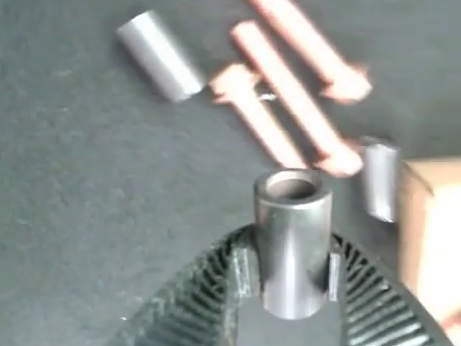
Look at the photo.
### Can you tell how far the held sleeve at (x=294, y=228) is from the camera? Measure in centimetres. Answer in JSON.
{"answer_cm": 10.9}

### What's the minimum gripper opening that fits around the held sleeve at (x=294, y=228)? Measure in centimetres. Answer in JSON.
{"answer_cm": 1.9}

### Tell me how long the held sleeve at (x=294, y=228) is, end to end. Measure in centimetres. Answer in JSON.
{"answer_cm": 4.1}

